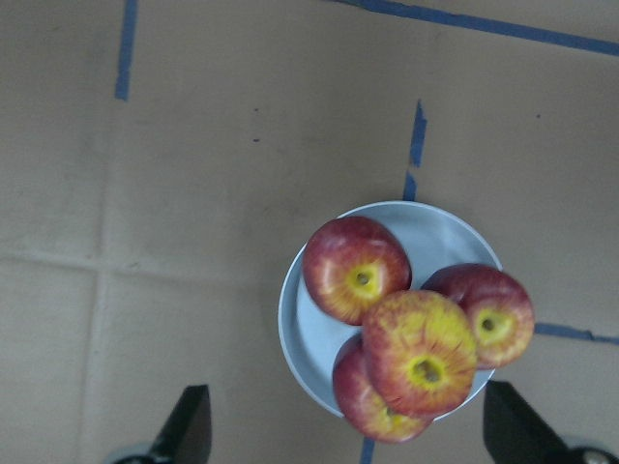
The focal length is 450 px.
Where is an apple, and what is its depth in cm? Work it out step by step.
Position in the image: (355, 261)
Opposite edges: (311, 298), (393, 236)
Size in pixels = sqrt((393 - 311)**2 + (298 - 236)**2) = 103 px
Actual size ~ 6.9 cm
Distance = focal length * actual size / size in pixels = 450 * 6.9 / 103 = 30.1 cm
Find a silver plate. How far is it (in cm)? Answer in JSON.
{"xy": [437, 241], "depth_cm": 36.1}
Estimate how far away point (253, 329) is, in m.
0.370
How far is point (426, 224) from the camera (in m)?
0.355
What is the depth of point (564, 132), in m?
0.364
